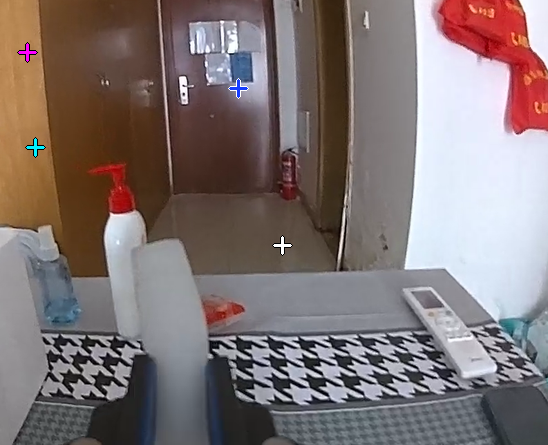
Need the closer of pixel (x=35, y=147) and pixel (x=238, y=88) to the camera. pixel (x=35, y=147)
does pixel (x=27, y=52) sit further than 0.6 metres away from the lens Yes.
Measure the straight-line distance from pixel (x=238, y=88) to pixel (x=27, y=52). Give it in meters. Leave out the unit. 2.65
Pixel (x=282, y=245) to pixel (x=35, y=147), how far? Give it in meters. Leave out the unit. 1.77
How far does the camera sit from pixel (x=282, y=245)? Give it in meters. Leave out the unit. 2.80
